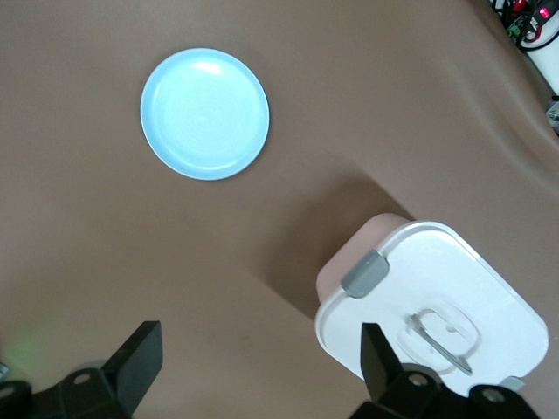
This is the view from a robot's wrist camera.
(1) Is the light blue plate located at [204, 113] inside 80cm of the manipulator's finger tips? Answer in JSON.
Solution: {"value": true}
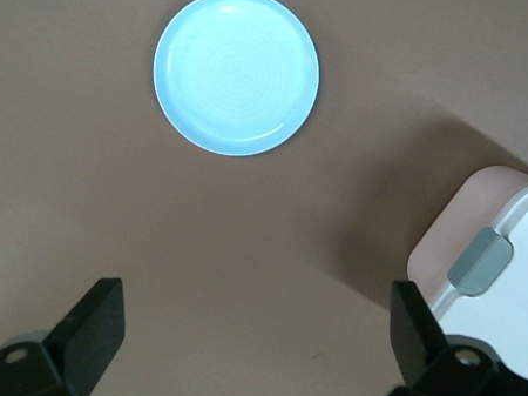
(2) Is the light blue plate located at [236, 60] inside 80cm of the manipulator's finger tips? Answer in JSON.
Solution: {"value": true}
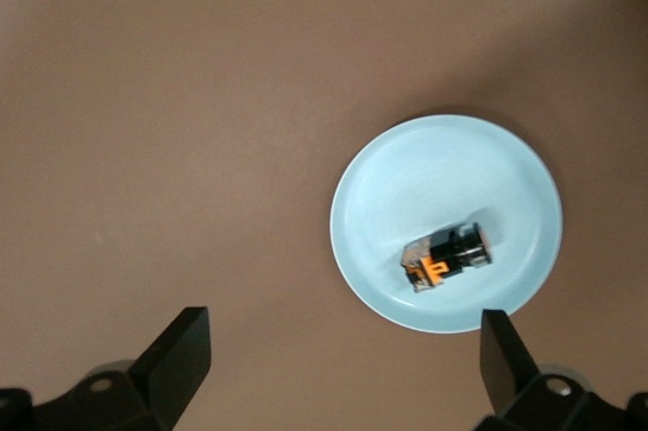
(3) Is the light blue plate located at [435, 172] inside 50cm of the manipulator's finger tips? Answer in JSON.
Solution: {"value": true}
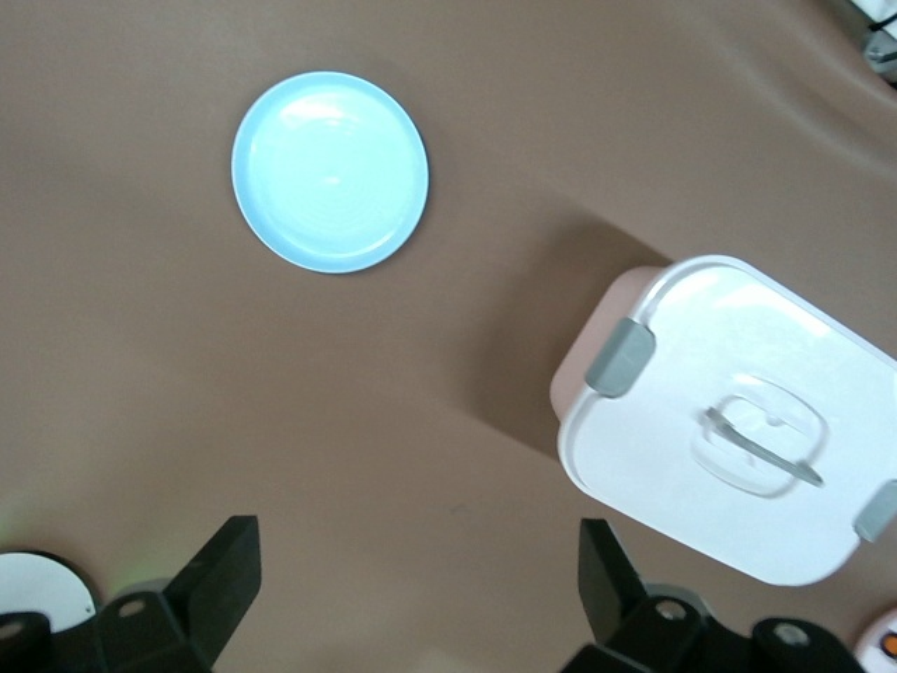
(4) Is the light blue plate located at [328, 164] inside 30cm of the manipulator's finger tips? Answer in JSON.
Solution: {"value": false}
